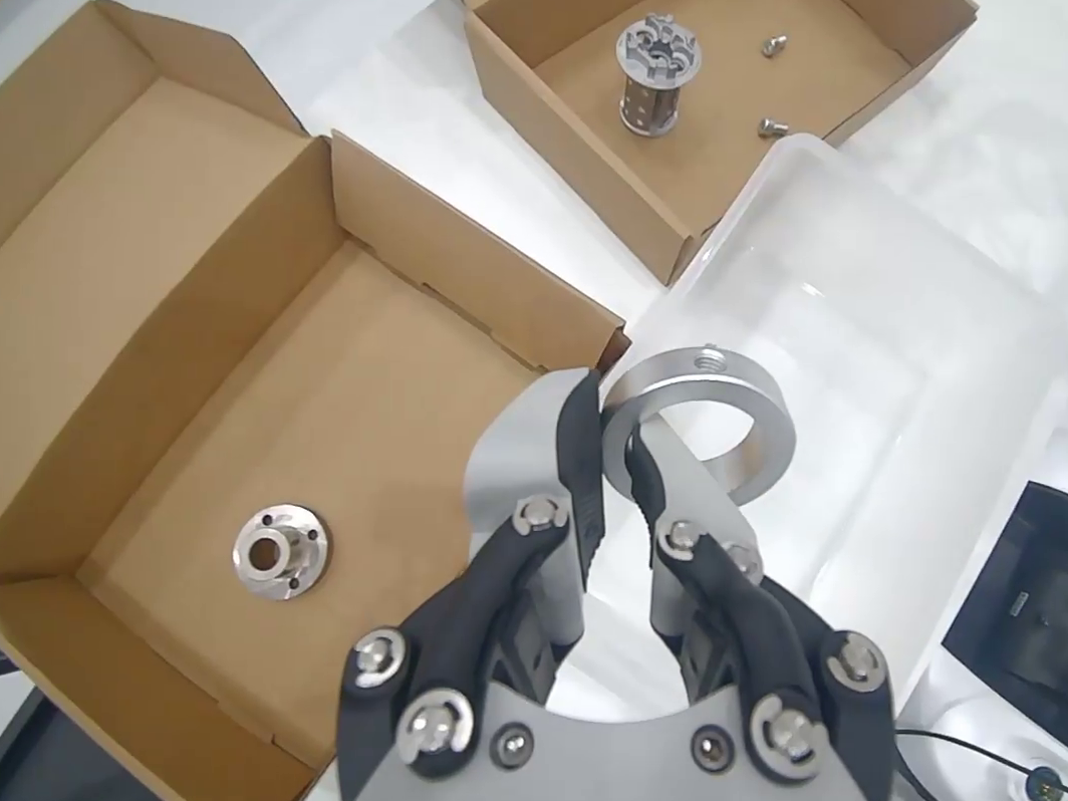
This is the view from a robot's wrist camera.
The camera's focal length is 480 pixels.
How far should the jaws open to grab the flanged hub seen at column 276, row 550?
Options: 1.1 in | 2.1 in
2.1 in
